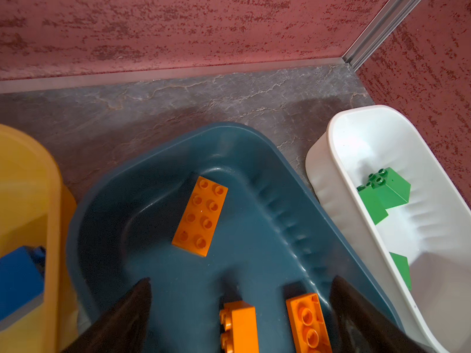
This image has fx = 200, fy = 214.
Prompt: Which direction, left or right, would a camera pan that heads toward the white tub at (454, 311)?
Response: Right.

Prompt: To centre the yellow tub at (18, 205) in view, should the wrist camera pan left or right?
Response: Left.

